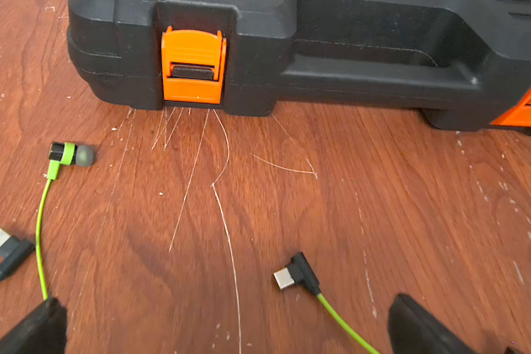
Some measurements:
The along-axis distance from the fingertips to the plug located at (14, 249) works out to 5cm.
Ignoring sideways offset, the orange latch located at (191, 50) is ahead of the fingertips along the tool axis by 11cm.
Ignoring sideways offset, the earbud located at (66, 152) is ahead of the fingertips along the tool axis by 9cm.
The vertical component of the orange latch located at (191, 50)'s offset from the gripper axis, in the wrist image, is 5cm up.
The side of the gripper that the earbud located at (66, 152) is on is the left.
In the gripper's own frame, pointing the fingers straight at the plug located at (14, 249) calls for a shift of 10cm to the left and 3cm down.
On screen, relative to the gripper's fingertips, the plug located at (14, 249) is higher.
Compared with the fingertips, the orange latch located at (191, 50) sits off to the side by 2cm to the left.
